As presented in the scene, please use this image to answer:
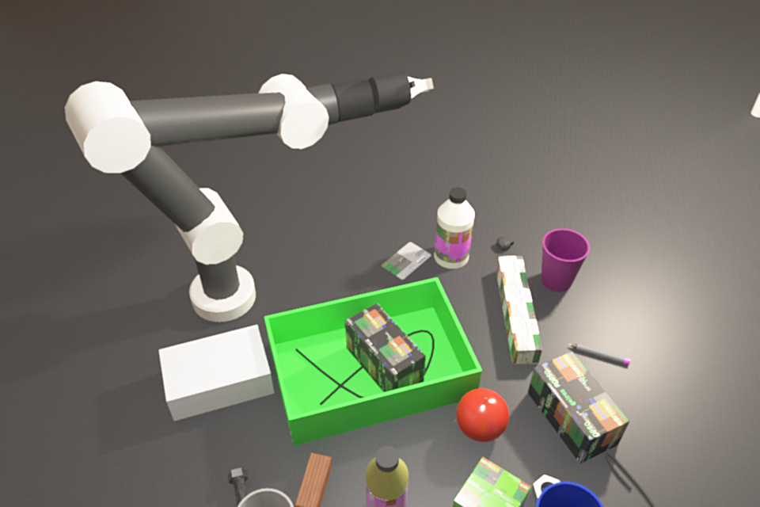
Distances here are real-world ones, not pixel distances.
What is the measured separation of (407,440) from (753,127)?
1.156 metres

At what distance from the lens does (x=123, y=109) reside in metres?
0.919

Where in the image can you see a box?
(215, 372)

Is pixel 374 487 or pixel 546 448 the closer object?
pixel 374 487

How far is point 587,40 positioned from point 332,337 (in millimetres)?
1194

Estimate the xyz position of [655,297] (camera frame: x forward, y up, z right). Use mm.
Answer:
(1289, -80, 499)

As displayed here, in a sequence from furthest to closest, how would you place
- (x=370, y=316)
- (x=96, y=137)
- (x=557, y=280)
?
1. (x=557, y=280)
2. (x=370, y=316)
3. (x=96, y=137)

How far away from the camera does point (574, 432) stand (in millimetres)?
1046

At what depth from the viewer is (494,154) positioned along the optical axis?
1.578 m

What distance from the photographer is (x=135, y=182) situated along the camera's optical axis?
1004mm

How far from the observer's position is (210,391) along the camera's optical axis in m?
1.088

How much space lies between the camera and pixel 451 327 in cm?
118.1

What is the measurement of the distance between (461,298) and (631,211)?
434 mm

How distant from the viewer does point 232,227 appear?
1.123m

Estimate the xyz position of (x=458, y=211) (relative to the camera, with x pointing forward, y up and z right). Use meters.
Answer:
(1.252, 0.073, 0.139)

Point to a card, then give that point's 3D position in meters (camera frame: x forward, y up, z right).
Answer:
(406, 261), at (1.350, -0.014, 0.050)

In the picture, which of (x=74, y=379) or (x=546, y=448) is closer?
(x=546, y=448)

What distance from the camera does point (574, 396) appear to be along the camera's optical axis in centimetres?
106.1

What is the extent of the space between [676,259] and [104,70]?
143.4 cm
